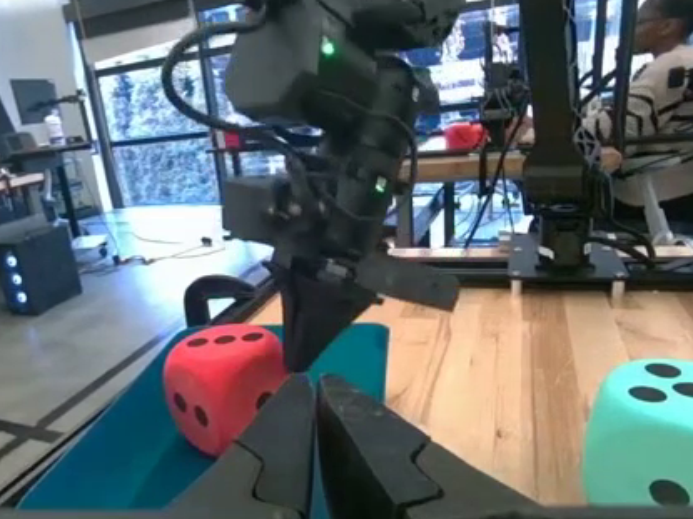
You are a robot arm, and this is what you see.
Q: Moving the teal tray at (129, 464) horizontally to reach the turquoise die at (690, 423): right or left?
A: right
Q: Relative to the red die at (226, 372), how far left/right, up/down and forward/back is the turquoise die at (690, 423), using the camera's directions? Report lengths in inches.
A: right by 9.4, down by 0.3, back by 5.2
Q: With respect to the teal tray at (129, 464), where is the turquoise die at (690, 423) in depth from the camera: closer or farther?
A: closer
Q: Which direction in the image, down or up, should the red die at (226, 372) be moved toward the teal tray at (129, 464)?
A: down
